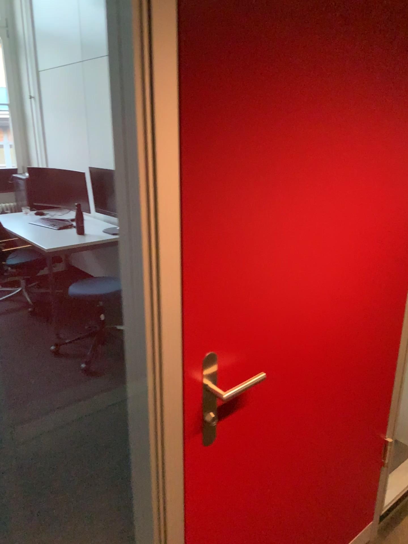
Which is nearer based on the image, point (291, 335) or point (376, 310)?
point (291, 335)

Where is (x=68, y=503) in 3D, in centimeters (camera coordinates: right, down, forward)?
(-60, 105, 199)

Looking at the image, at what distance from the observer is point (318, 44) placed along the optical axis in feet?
3.17

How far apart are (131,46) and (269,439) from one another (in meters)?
0.99

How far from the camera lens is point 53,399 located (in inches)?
107

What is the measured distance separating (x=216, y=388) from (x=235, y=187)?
45 cm

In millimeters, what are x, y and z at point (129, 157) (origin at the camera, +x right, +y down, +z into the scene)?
(-127, -188, 781)

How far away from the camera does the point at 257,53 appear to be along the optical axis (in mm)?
863

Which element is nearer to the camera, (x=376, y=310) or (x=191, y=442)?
(x=191, y=442)

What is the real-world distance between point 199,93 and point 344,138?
1.52 feet

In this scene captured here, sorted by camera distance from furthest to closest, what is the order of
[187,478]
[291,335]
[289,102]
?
[291,335], [187,478], [289,102]

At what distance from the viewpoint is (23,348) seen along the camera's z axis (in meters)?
3.35

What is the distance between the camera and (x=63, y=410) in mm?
2633

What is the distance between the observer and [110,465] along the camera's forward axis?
2221 mm

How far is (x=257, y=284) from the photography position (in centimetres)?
102

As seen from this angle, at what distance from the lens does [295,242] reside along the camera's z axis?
1.08 metres

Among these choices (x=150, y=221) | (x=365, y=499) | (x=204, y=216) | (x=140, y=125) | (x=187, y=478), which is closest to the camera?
(x=140, y=125)

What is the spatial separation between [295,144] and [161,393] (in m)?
0.61

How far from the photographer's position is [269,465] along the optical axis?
1.23 m

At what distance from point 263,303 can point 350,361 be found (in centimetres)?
52

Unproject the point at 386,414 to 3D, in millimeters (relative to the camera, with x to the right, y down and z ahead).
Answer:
(700, 565, 1717)

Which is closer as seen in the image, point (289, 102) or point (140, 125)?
point (140, 125)

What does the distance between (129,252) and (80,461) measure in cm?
179
